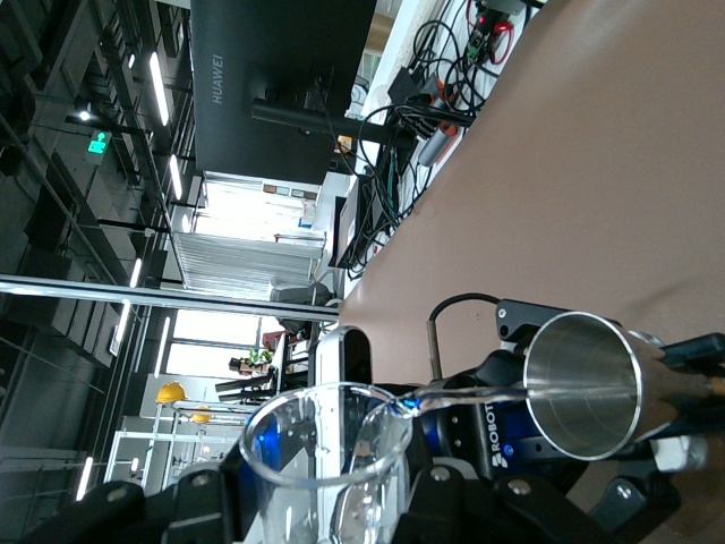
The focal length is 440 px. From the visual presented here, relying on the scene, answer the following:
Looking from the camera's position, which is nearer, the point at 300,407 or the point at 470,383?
the point at 300,407

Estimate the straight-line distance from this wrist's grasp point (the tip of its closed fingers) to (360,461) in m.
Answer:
0.020

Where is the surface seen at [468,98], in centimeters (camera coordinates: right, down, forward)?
(15.8, -26.9, 66.9)

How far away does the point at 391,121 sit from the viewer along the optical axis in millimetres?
911

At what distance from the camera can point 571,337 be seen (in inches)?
7.14

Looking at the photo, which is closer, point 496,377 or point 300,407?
point 300,407

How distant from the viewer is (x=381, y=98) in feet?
3.955

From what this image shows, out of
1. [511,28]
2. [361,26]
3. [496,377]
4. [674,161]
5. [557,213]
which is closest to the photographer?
[496,377]

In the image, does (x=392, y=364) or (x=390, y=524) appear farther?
(x=392, y=364)

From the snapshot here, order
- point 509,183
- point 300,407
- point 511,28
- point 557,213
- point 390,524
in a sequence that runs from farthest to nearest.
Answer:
point 511,28
point 509,183
point 557,213
point 300,407
point 390,524

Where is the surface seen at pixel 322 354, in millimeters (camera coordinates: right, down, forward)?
(-28, 52, 286)

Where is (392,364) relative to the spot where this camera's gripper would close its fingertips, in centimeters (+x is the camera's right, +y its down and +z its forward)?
(6.2, 11.2, 66.8)

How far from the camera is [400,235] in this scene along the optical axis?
0.883 meters

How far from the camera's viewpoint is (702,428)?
0.519 ft

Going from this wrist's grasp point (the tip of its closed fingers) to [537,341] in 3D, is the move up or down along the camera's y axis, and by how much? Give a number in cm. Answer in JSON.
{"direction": "up", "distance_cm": 3.0}

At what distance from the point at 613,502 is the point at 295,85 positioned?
0.880 meters

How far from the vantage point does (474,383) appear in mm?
240

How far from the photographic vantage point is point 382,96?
3.911 feet

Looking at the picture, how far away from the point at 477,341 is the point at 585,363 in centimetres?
35.7

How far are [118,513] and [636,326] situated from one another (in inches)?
12.97

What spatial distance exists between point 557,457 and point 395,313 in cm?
66.2

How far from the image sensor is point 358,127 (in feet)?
2.906

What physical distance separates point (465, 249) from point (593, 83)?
0.259 meters

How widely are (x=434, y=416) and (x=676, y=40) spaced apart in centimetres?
31.3

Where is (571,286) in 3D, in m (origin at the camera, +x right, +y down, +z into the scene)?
(0.180, 0.011, 0.382)

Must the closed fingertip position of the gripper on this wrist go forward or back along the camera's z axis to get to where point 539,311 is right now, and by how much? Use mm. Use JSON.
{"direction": "forward", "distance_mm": 52}

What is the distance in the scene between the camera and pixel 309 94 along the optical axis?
2.942 ft
